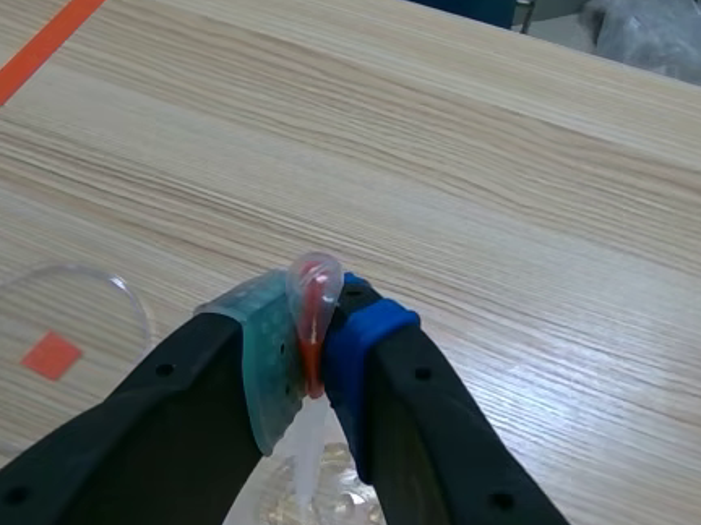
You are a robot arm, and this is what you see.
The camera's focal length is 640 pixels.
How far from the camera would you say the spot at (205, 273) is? 0.323 meters
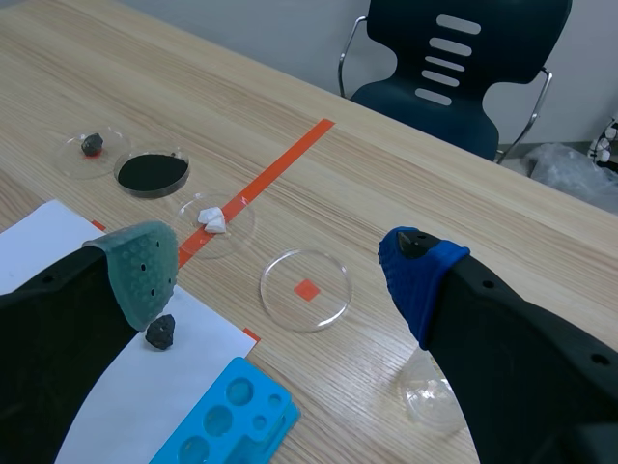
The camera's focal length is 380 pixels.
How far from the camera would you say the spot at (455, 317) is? 0.096 meters
